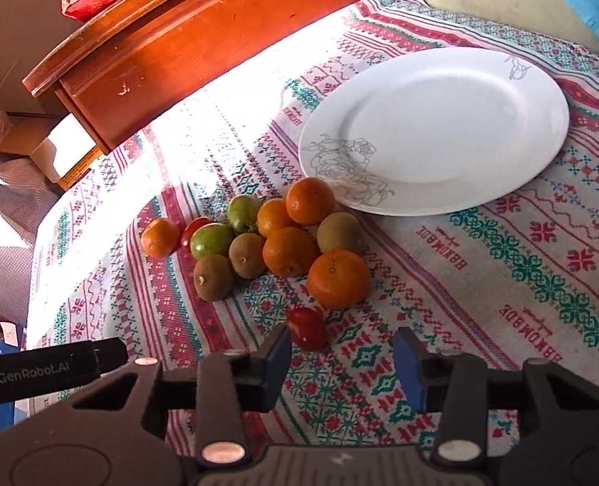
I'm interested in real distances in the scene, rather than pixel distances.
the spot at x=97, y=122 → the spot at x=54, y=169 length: 18.5cm
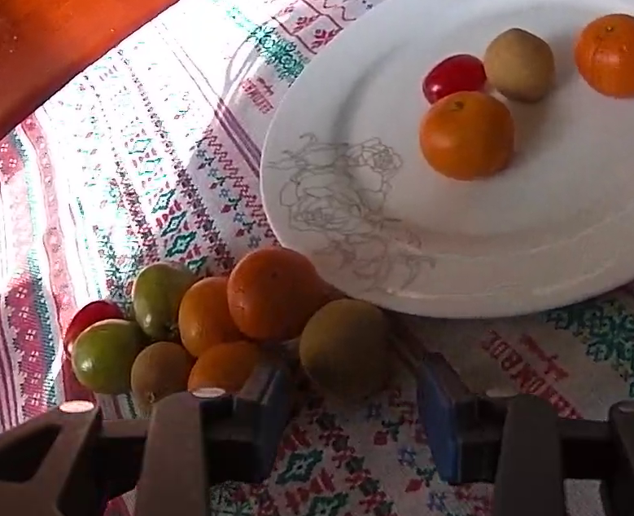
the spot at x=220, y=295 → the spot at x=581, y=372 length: 11.4cm
